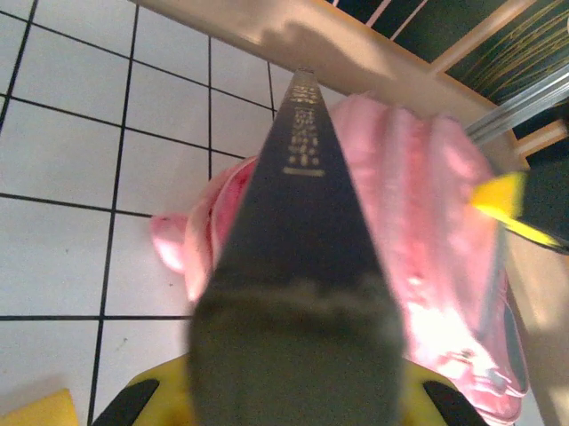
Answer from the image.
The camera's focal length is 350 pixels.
In the real scene, the spot at pixel [21, 351] and the spot at pixel [186, 82] are separated by 0.34 meters, point to point.
The extra depth of the spot at pixel [463, 154] over the spot at pixel [149, 386] is 0.23 meters.
Looking through the camera, the spot at pixel [21, 351] is about 0.26 meters away.
The spot at pixel [473, 214] lies at roughly 0.27 meters from the camera.
